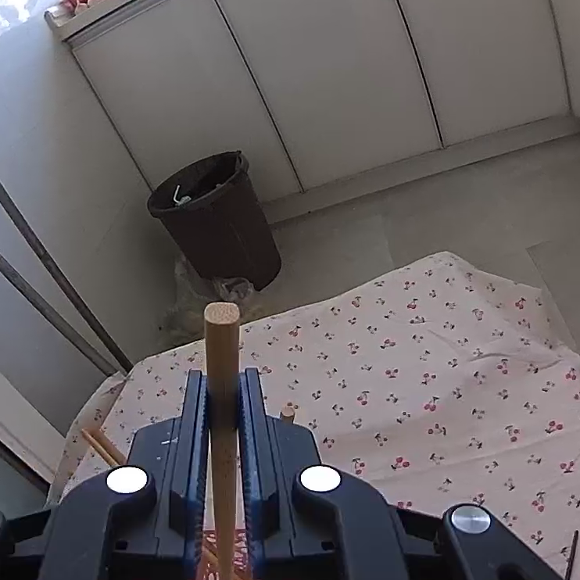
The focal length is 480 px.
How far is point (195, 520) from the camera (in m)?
0.070
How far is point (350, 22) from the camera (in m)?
0.993
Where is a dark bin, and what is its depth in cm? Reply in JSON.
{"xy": [221, 230], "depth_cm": 106.7}
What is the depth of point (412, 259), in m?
1.020
